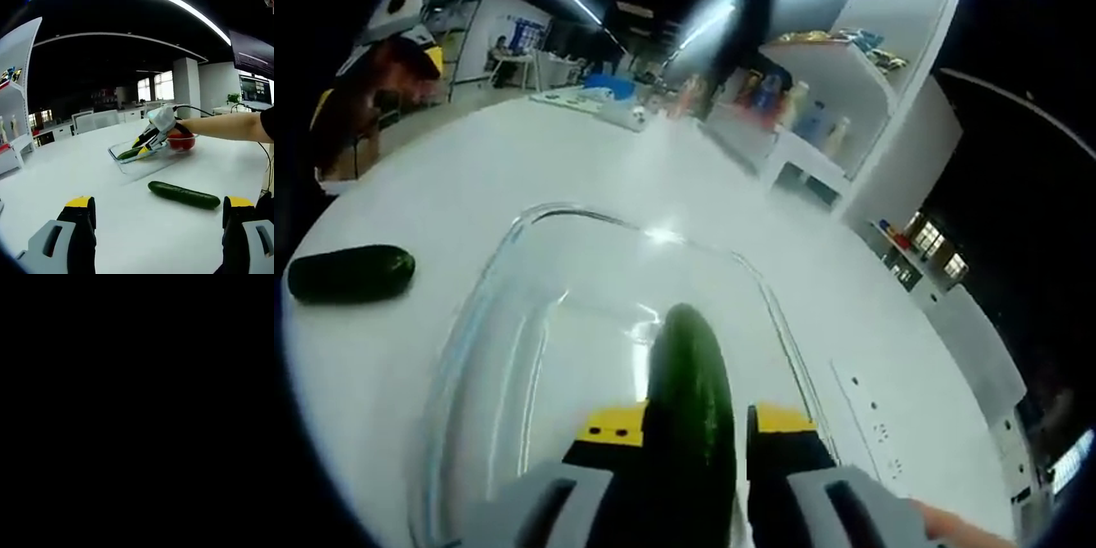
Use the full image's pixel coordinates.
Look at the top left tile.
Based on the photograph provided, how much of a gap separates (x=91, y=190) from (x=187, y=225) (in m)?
0.258

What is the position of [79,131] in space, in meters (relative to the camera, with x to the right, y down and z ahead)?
(-0.597, -0.050, 1.144)

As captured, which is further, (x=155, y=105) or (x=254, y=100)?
(x=155, y=105)

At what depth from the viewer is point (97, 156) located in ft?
1.707

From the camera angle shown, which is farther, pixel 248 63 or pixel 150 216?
pixel 248 63

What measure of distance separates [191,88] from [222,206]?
167.61 inches

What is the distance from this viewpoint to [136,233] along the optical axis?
6.45 inches

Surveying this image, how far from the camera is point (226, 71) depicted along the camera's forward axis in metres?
3.045

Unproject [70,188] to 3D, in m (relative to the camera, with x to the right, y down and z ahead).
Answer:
(-0.217, 0.155, 0.313)

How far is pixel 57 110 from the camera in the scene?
3209 millimetres

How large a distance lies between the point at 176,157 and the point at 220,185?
0.201 meters

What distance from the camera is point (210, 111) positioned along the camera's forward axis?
4.105 meters

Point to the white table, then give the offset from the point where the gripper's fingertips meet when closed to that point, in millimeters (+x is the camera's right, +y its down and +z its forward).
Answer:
[86,171], offset (-211, 70, 285)

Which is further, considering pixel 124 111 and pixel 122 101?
pixel 122 101

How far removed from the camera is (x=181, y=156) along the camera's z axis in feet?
1.345

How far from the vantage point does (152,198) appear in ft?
0.809

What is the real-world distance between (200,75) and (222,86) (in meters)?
1.137

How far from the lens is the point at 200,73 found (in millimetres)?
4060

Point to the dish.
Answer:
(117, 153)
